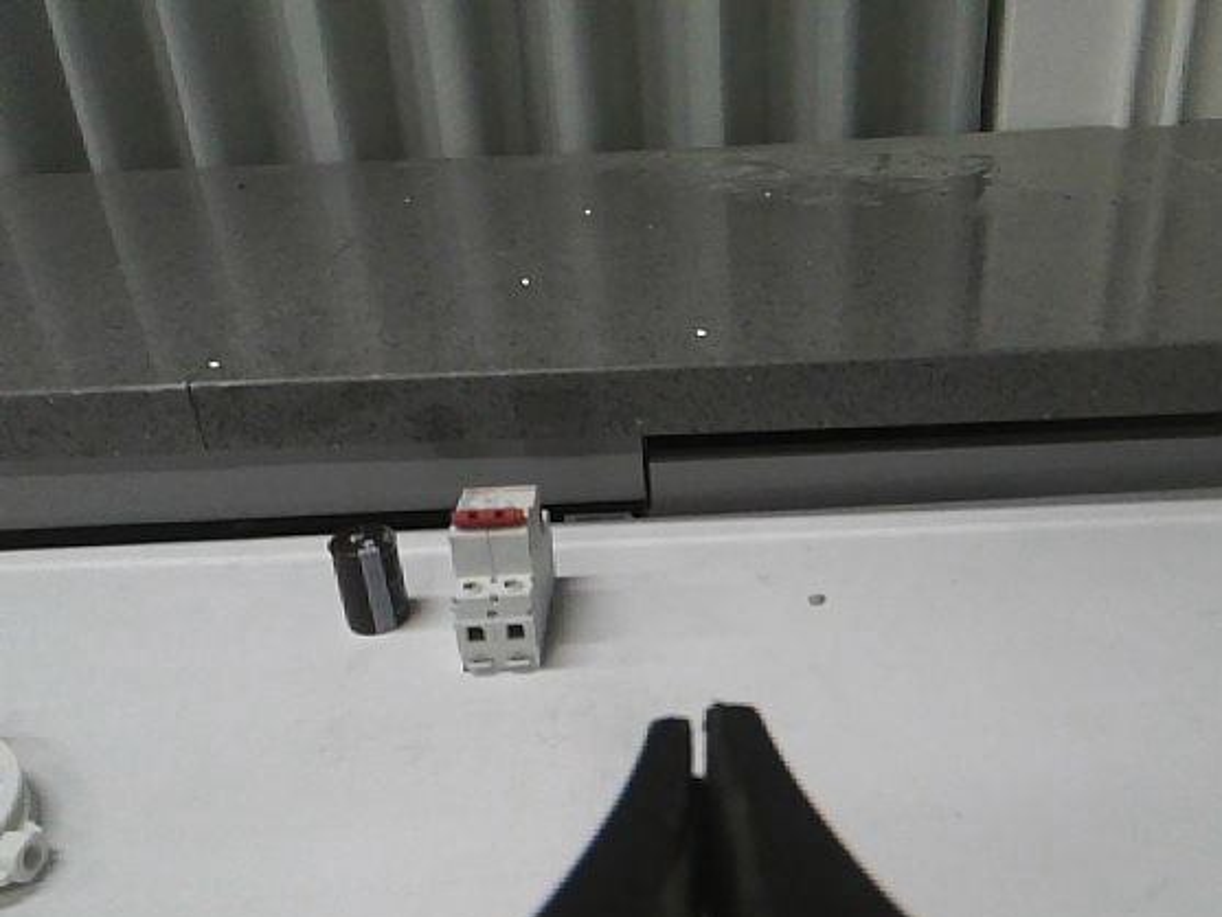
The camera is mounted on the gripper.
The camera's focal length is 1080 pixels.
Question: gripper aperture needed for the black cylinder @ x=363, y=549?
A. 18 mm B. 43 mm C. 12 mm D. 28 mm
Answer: D

